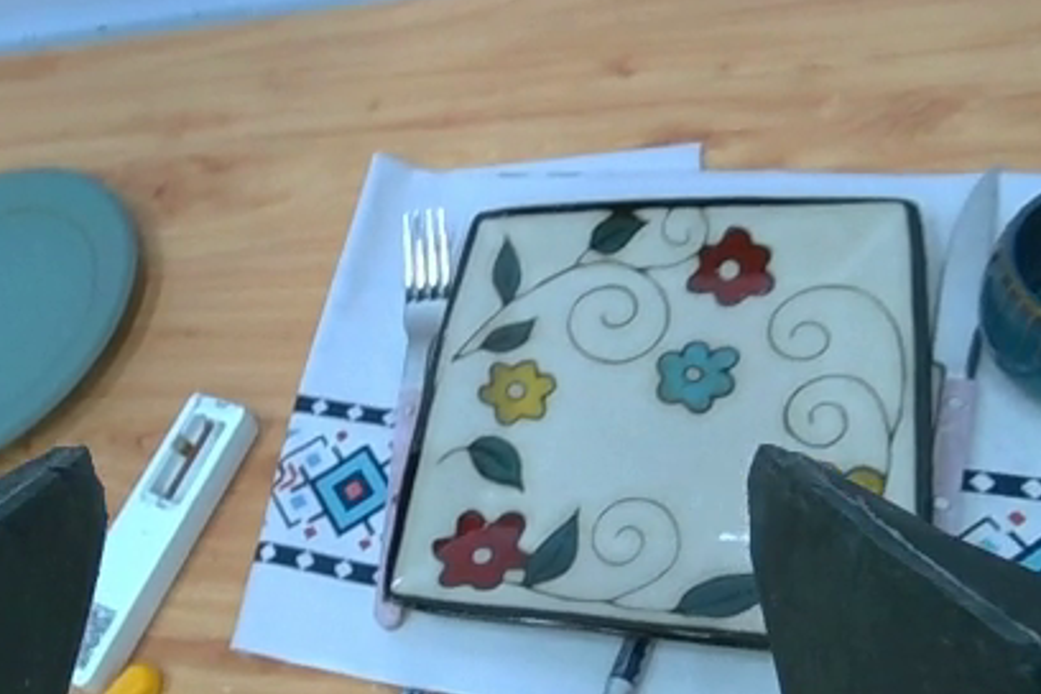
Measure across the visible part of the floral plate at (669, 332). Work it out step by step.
Physical span ≈ 21.1 cm
Opposite edges: (419, 423), (927, 423)
Apparent span = 927 - 419 = 508 px
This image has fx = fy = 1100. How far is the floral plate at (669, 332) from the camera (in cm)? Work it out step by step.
Depth = focal length · physical span / apparent span = 1100 · 21.1 / 508 = 45.7 cm
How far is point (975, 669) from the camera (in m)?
0.088
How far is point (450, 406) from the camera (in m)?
0.500
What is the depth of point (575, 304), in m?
0.520
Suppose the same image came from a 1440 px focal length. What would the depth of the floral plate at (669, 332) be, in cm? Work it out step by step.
Depth = focal length · physical span / apparent span = 1440 · 21.1 / 508 = 59.8 cm
